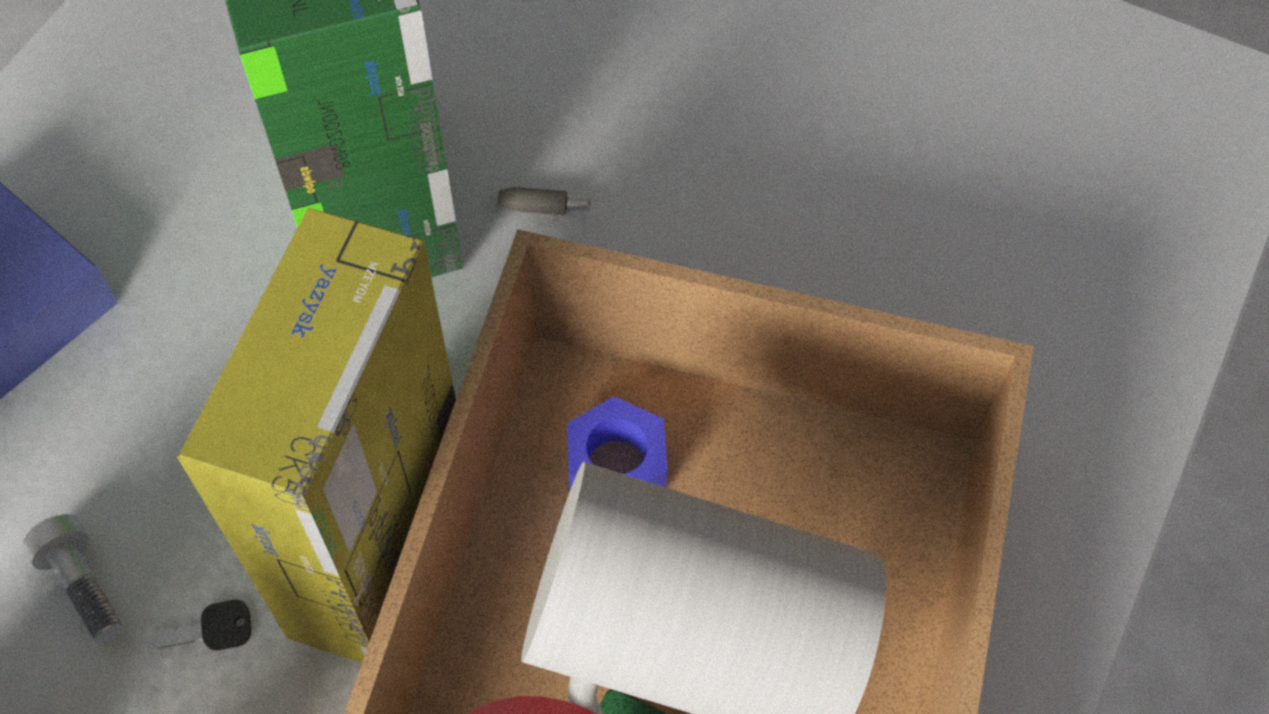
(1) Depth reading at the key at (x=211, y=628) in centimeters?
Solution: 57.9
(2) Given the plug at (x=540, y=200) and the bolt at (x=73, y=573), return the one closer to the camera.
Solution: bolt
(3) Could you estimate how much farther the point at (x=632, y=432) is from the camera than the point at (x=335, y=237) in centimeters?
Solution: 13.8
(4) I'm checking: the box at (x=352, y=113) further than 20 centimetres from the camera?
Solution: Yep
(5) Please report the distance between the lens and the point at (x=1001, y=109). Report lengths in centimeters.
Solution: 70.7
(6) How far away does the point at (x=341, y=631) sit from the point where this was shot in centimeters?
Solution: 54.5
